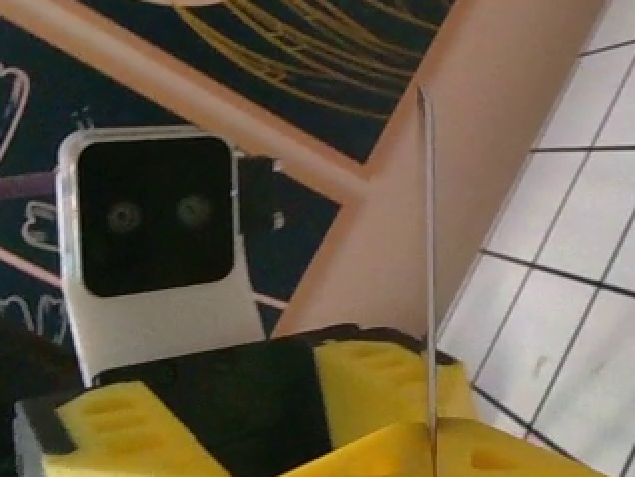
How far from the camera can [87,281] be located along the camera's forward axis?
0.211 m

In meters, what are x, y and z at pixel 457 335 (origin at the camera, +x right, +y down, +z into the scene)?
(0.116, 0.079, 0.651)

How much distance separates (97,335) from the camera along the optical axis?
0.698 feet

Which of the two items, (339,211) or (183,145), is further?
(339,211)

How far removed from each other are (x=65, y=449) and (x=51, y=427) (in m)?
0.010

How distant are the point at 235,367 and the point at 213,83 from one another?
1.790 feet

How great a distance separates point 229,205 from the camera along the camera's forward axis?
0.730ft

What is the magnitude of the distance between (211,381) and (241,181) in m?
0.054

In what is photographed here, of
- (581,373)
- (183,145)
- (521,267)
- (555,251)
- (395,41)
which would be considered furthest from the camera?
(395,41)

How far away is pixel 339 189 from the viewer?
0.750m

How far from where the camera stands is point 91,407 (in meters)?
0.168

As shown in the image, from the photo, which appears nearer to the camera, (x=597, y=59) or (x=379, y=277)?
(x=597, y=59)

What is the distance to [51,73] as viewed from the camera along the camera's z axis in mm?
705

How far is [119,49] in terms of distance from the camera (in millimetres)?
711

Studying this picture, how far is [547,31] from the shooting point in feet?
2.505

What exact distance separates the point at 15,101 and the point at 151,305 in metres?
0.547

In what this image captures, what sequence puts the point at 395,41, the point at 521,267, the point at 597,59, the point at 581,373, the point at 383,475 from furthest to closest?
the point at 395,41 → the point at 597,59 → the point at 521,267 → the point at 581,373 → the point at 383,475

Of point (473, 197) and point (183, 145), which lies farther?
point (473, 197)

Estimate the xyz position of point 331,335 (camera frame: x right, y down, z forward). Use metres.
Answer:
(0.004, 0.026, 0.221)

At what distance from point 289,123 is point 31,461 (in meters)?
0.603

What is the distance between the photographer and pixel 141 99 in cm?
71.7

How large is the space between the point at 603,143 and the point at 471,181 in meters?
0.203

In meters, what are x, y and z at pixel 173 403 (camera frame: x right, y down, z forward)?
(-0.035, 0.041, 0.207)
